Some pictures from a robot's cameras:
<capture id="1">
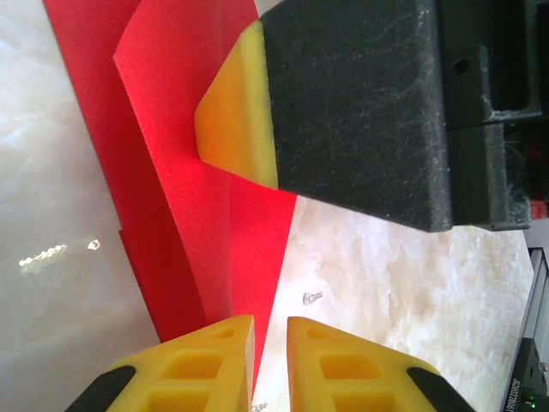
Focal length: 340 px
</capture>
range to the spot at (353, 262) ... 18.6 centimeters
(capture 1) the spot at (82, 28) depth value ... 10.2 centimeters
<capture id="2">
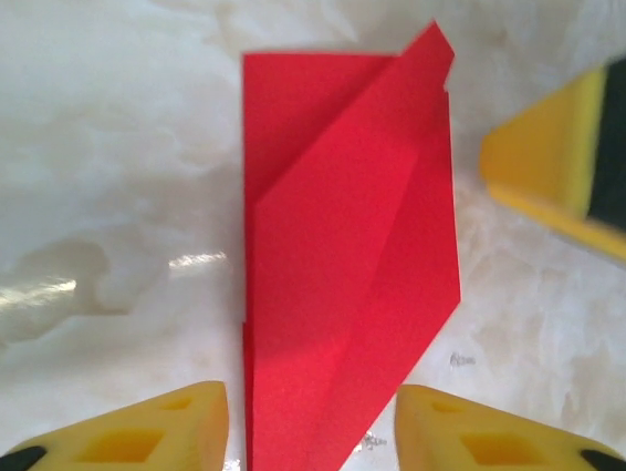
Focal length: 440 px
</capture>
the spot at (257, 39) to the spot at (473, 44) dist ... 10.5 centimeters
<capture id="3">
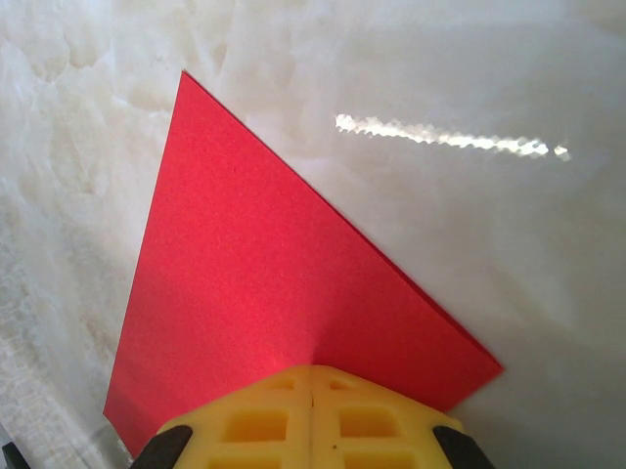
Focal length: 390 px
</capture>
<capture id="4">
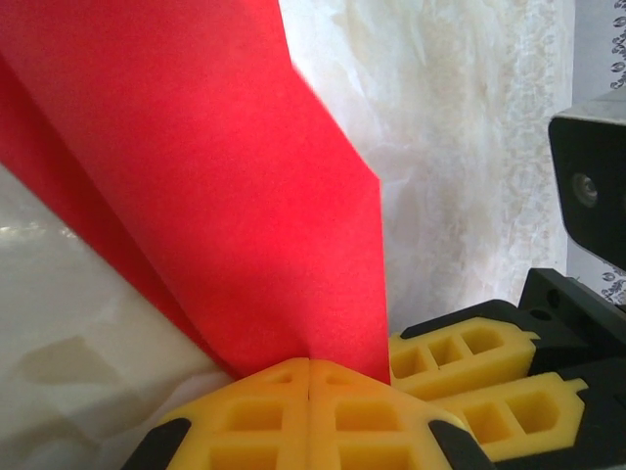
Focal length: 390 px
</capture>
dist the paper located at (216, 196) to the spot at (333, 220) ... 3.0 centimeters
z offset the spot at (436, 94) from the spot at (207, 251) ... 9.3 centimeters
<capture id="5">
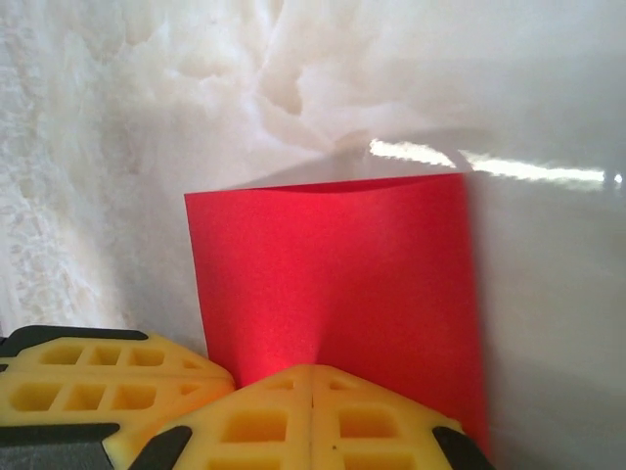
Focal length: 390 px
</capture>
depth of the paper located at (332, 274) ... 8.2 centimeters
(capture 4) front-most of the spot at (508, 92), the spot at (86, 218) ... the spot at (86, 218)
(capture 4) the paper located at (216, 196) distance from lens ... 7.2 centimeters
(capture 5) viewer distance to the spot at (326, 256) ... 8.2 centimeters
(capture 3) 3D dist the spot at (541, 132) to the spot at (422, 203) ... 2.0 centimeters
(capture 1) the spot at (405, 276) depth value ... 22.3 centimeters
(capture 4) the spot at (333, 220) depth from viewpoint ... 9.0 centimeters
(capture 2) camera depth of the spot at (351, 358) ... 16.8 centimeters
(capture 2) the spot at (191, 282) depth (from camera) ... 14.7 centimeters
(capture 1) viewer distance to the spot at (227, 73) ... 7.3 centimeters
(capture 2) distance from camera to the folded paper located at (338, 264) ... 15.6 centimeters
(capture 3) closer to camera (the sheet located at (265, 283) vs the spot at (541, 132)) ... the spot at (541, 132)
